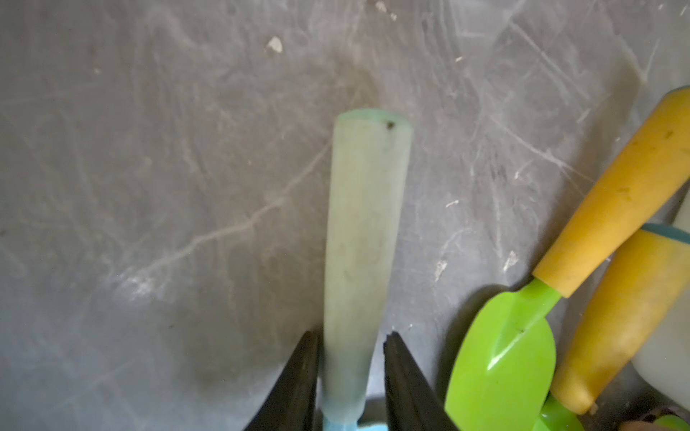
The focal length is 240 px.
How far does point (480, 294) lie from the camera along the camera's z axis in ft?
0.401

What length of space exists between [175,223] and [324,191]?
0.167 feet

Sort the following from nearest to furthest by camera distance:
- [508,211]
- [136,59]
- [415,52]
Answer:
[136,59]
[415,52]
[508,211]

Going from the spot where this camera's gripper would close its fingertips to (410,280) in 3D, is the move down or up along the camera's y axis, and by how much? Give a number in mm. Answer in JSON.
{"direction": "up", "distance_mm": 20}

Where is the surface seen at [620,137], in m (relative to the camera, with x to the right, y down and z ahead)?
(0.160, -0.039, 0.139)

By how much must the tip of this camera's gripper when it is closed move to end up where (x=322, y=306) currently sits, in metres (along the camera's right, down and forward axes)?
(-0.009, -0.014, 0.003)

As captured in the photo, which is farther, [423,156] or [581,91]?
[581,91]

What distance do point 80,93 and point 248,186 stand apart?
0.051 meters

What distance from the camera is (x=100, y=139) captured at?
0.071m

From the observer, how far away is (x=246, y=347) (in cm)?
9.1

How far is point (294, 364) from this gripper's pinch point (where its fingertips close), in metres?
0.026

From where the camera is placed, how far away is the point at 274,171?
0.283 feet

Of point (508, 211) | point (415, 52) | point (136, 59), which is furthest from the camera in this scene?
point (508, 211)

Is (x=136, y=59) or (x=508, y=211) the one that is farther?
(x=508, y=211)

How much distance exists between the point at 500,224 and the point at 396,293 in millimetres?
63

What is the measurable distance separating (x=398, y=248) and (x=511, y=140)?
7.5 centimetres

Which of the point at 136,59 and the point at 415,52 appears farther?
the point at 415,52

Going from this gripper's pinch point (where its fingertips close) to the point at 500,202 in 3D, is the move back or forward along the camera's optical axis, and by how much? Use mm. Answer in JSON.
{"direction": "forward", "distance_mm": 23}

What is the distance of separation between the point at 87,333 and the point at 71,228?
0.032 m

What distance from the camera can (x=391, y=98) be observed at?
96mm

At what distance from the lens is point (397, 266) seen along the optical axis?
0.106 m

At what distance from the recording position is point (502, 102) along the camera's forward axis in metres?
0.112

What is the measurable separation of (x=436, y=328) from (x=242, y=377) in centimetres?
8.7

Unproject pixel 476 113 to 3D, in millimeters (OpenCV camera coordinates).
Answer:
(59, -40, 108)

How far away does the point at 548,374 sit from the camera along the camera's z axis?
0.139 metres

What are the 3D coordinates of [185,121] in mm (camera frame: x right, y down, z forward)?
(-51, -26, 77)

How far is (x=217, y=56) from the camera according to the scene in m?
0.077
